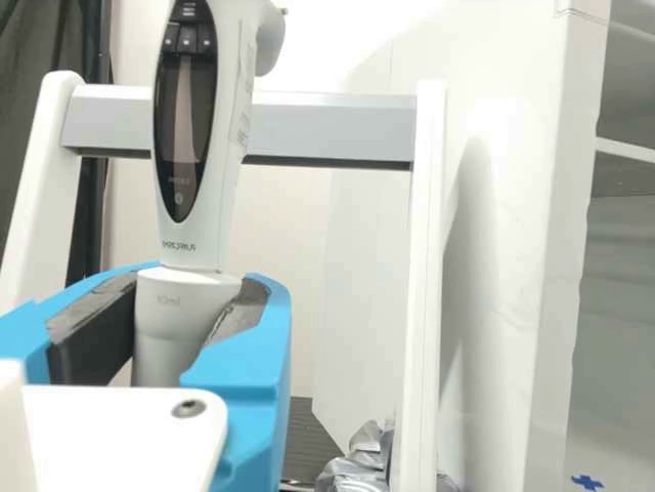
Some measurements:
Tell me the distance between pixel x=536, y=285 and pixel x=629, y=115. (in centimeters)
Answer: Somewhere around 35.9 cm.
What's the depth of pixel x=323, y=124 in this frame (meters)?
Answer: That's 0.310 m.
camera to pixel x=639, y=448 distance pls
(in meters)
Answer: 0.468 m, roughly.
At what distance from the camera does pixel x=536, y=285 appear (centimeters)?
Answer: Somewhere near 27.0 cm.
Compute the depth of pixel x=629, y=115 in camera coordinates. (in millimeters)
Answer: It's about 505 mm away.
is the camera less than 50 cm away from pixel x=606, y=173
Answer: Yes.
